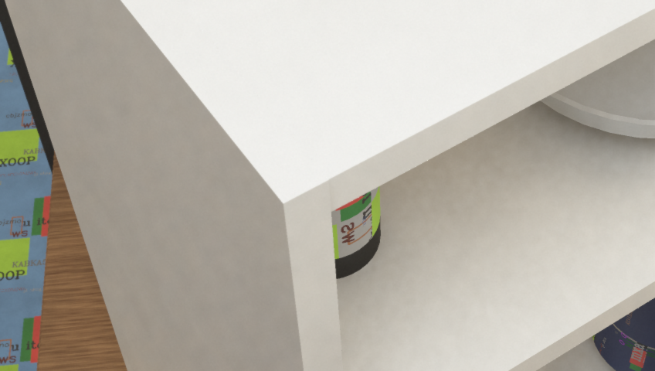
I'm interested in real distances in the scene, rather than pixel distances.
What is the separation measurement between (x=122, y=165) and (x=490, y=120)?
0.671ft

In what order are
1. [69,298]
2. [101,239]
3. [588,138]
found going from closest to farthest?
1. [588,138]
2. [101,239]
3. [69,298]

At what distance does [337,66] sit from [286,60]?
0.016 meters

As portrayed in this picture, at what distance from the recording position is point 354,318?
536mm

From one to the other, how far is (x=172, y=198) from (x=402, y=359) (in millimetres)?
120

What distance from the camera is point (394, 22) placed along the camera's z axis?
1.294 feet

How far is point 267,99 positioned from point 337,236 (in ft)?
0.518

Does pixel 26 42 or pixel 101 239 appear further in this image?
pixel 101 239

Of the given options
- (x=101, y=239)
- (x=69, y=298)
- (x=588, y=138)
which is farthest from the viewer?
(x=69, y=298)

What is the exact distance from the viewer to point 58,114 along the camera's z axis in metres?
0.623

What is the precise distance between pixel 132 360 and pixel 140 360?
0.040 m

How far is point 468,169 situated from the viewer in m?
0.584

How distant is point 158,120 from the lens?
1.435 ft

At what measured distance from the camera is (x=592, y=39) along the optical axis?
0.386 meters

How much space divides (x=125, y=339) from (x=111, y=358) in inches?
6.59

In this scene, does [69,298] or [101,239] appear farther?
[69,298]

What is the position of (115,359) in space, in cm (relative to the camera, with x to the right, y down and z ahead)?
(-16.1, 13.2, 96.1)

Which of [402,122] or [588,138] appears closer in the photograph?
[402,122]

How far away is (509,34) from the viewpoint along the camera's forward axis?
1.275 feet

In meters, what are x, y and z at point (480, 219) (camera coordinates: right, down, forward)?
(0.068, 0.015, 0.566)

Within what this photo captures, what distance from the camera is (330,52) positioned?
1.271 feet

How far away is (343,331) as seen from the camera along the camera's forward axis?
0.532 metres

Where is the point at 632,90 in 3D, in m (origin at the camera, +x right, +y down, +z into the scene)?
(0.145, -0.045, 0.605)
